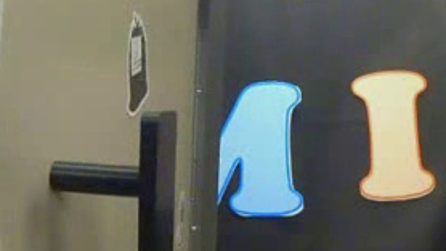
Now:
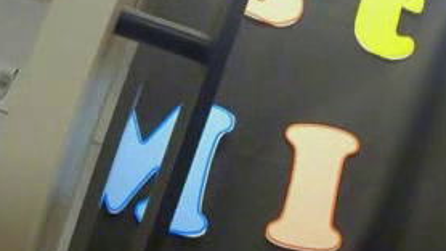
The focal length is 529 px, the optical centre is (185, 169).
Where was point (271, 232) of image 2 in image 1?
[365, 189]
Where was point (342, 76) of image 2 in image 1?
[388, 17]
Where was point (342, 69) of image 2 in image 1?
[386, 11]
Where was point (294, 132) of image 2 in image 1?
[359, 86]
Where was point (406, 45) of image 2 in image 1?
out of view
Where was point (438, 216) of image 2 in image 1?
out of view
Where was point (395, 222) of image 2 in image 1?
out of view
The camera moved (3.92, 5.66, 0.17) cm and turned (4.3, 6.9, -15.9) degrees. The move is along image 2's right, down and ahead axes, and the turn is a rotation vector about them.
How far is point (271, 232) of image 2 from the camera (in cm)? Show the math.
In image 1: (365, 189)
Lens distortion: too large to triangulate
Depth ≈ 103.4 cm
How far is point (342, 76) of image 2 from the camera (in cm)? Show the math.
In image 1: (388, 17)
Lens distortion: too large to triangulate
Depth ≈ 104.6 cm
